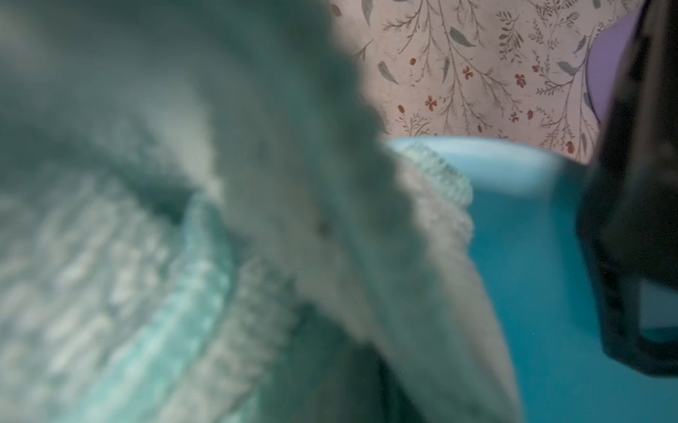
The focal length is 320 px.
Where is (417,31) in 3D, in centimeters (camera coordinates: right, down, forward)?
(8.0, -16.9, 31.4)

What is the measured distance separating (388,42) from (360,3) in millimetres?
41

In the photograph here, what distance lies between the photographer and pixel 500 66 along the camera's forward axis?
1.140 feet

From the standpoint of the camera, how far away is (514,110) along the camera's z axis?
0.350 metres

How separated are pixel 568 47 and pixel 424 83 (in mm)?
244

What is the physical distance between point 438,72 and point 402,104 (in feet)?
0.192

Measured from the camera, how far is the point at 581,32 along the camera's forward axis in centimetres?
40.2

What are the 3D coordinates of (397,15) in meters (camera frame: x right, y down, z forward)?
(0.059, -0.180, 0.308)

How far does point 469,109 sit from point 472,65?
0.159ft

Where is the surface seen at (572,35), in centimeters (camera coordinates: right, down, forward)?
(31.3, -22.0, 39.5)

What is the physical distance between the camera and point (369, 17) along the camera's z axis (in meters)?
0.298

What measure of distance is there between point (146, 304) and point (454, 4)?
0.389 m

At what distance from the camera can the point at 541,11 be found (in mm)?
378

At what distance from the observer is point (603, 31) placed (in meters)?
0.416

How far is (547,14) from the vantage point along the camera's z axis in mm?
382

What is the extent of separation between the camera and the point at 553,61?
379mm

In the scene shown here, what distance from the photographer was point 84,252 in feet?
0.173
